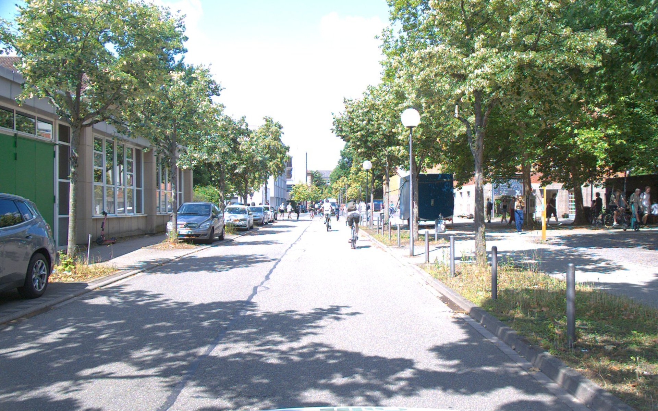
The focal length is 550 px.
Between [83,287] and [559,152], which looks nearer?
[83,287]

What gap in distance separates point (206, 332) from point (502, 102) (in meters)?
7.39

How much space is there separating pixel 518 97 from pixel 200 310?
7194mm

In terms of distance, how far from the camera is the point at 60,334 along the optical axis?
688cm

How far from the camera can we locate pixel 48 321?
764 cm

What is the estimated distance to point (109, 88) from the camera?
480 inches

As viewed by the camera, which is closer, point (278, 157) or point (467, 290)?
point (467, 290)

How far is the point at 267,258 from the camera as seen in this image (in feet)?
51.8

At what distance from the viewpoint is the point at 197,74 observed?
19.7m

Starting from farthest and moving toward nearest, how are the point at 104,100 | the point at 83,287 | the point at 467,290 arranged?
the point at 104,100
the point at 83,287
the point at 467,290

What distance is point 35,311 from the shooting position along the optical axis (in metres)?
8.20

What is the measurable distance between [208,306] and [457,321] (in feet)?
12.2

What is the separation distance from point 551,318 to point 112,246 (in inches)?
676

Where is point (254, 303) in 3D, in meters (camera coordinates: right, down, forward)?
(-1.27, 1.53, 8.79)

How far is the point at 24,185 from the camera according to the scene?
1627cm

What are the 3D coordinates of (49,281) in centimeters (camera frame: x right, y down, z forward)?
(-487, 129, 944)

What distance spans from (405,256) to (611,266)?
582cm

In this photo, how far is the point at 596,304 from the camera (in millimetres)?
7536

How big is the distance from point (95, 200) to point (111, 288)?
38.1ft

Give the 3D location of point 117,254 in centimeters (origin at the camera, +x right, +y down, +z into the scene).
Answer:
(-704, 163, 1790)

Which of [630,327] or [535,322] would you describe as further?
[535,322]

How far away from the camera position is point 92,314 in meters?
8.05

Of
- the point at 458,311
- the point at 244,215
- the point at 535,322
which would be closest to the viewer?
the point at 535,322
